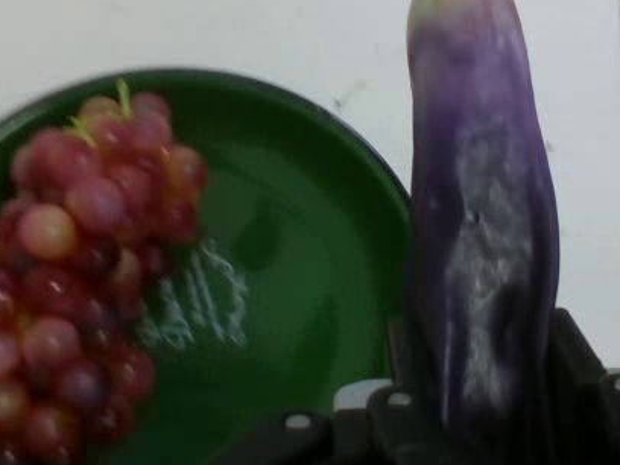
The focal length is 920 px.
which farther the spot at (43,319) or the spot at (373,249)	the spot at (373,249)
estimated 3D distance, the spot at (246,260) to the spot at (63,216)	9.8 centimetres
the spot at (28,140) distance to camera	40.9 centimetres
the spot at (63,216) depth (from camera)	34.2 centimetres
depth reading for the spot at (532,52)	47.9 centimetres
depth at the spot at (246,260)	41.5 centimetres
